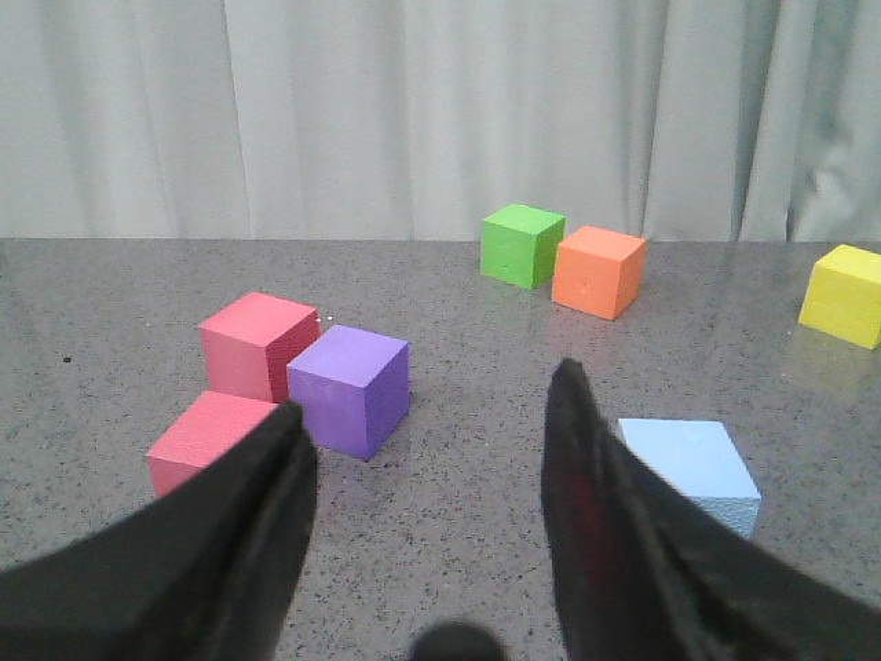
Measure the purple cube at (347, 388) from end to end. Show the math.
True size ≈ 8.3 cm
Edges: (332, 448), (362, 331)
Apparent size = √((362 − 332)² + (448 − 331)²) = 121 px
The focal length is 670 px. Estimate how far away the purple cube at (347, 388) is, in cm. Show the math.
Distance from the camera = focal length × true size ÷ apparent size = 670 × 8.3 ÷ 121 = 46.0 cm
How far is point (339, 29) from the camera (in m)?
0.683
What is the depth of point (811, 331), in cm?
59.7
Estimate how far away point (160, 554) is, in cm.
6.8
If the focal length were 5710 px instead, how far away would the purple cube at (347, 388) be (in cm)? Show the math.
Distance from the camera = focal length × true size ÷ apparent size = 5710 × 8.3 ÷ 121 = 391.7 cm
